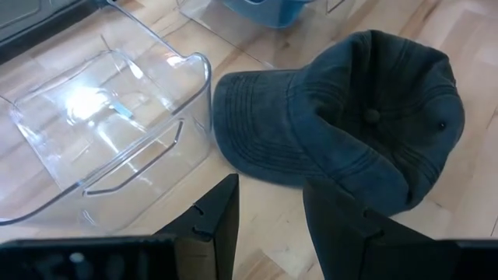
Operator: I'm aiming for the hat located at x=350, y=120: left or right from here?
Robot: Easy: right.
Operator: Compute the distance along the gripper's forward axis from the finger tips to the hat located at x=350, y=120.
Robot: 0.175 meters along the approach axis.
